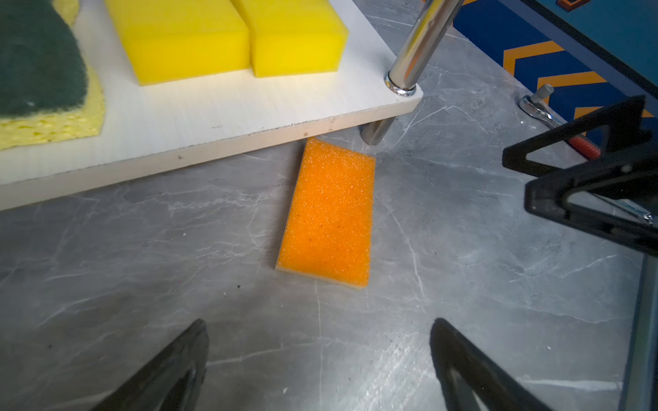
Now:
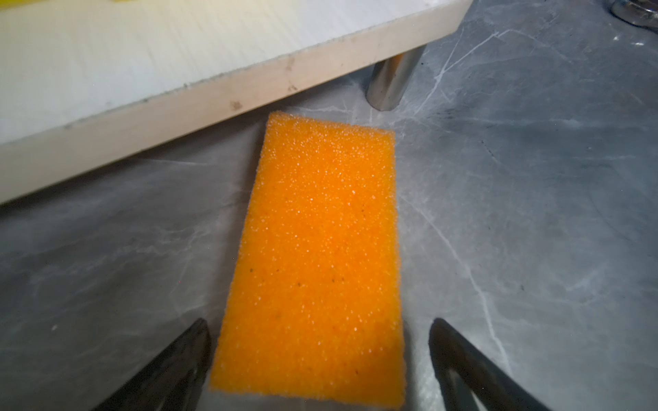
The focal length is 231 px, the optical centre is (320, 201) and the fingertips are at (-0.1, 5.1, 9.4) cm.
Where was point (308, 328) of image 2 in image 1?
[325, 245]
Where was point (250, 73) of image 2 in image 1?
[316, 122]
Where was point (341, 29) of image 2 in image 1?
[357, 107]
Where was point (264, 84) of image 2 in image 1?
[320, 127]
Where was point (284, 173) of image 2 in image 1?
[315, 171]
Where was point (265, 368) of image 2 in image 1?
[303, 259]
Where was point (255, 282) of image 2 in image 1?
[300, 221]
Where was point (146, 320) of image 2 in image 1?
[234, 237]
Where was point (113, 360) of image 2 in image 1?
[217, 254]
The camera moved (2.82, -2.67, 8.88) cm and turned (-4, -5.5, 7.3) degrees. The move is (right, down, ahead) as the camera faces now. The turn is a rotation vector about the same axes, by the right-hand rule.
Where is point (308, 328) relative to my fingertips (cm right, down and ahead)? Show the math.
Same point in image 1: (325, 245)
Lens distortion: small
Without the rotation = (325, 245) rotated by (4, 5.5, -7.3) degrees = (352, 226)
Shift in y = 226 - 328 = -102 px
Pixels from centre = 226 - 201 = 25 px
Depth = (focal length * move down - pixels from centre * move ahead) / shift = (231 * (-2.67) - 25 * 8.88) / (-102) = (-616.77 - 222) / (-102) = -838.77 / (-102) = 8.2 cm
Right of the camera ≈ -0.4 cm
Down from the camera ≈ 4.2 cm
From the fingertips = (right, down, depth) - fingertips = (-0.4, 4.2, 8.2) - (-0.1, 5.1, 9.4) = (-0.3, -0.9, -1.2) cm
Between the fingers? maybe
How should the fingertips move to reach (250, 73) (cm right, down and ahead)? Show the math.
Same point in image 1: (316, 122)
Lens distortion: small
Without the rotation = (316, 122) rotated by (4, 5.5, -7.3) degrees = (327, 103)
Shift in x = 327 - 250 = 77 px
Pixels from centre = 327 - 320 = 7 px
Depth = (focal length * move right - pixels from centre * move ahead) / shift = (231 * 2.82 - 7 * 8.88) / 77 = (651.42 - 62.16) / 77 = 589.26 / 77 = 7.7 cm
Right of the camera ≈ -2.3 cm
Down from the camera ≈ -4.0 cm
From the fingertips = (right, down, depth) - fingertips = (-2.3, -4.0, 7.7) - (-0.1, 5.1, 9.4) = (-2.2, -9.1, -1.7) cm
Between the fingers? no
